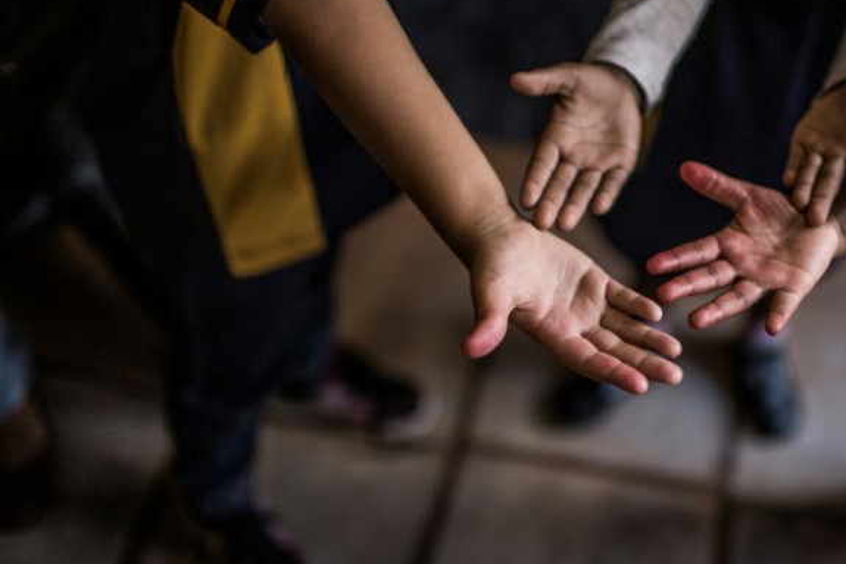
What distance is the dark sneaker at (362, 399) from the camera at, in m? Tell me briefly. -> Estimated at 1.85 meters.
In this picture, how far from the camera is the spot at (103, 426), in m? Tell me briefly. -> 1.84 meters from the camera.
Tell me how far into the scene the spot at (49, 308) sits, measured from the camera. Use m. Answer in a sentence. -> That's 1.95 meters.
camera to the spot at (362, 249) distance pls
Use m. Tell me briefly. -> Approximately 2.07 meters.
